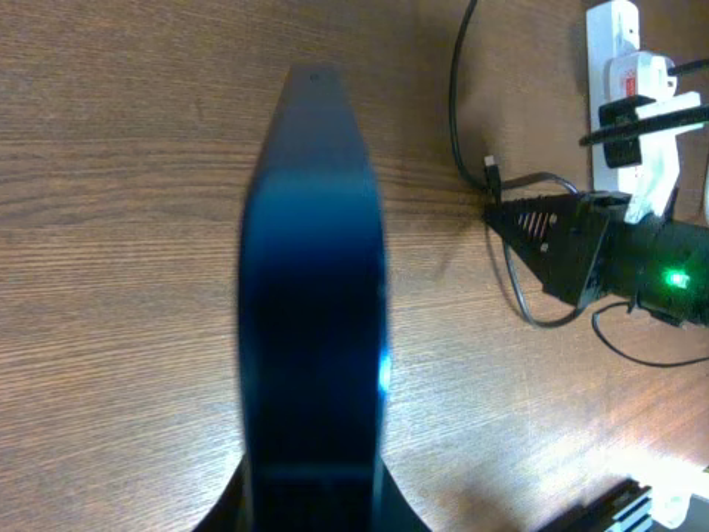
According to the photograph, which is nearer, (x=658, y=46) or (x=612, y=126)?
(x=612, y=126)

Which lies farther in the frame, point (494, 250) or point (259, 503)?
point (494, 250)

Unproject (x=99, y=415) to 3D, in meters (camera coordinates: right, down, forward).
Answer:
(-0.125, 0.073, 0.224)

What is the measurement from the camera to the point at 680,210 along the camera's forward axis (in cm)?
64.1

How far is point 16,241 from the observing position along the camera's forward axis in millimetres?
201

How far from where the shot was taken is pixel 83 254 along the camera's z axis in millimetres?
217

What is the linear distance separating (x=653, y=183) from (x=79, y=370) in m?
0.349

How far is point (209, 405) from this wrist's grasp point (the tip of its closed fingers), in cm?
18.4

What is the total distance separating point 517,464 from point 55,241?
41.4 cm

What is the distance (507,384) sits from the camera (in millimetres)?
428

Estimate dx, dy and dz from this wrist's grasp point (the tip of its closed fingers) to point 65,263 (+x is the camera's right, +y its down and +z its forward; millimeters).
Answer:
(-126, -35, 118)

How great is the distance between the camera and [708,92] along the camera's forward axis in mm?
685

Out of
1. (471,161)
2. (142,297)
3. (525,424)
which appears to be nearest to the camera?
(142,297)

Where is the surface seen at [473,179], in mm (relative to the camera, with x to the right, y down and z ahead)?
(93, -68, 389)

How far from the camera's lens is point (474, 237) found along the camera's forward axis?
15.47 inches

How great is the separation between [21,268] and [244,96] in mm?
144

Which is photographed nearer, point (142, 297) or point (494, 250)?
point (142, 297)

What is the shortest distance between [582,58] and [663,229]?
25.8 cm

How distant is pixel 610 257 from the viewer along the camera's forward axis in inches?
12.40

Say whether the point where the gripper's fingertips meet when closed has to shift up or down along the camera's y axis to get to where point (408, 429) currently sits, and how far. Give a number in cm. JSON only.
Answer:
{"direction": "down", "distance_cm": 8.6}

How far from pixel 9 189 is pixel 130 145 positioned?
57 millimetres

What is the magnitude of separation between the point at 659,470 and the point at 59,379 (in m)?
0.711

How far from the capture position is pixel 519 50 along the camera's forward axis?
0.419 metres

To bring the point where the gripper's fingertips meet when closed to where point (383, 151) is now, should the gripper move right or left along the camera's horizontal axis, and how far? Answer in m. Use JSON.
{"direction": "right", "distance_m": 0.027}

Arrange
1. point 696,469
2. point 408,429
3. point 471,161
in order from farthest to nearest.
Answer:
1. point 696,469
2. point 471,161
3. point 408,429

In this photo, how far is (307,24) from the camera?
0.948 feet

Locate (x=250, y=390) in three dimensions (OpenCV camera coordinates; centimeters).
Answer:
(-1.2, 1.4, 5.3)
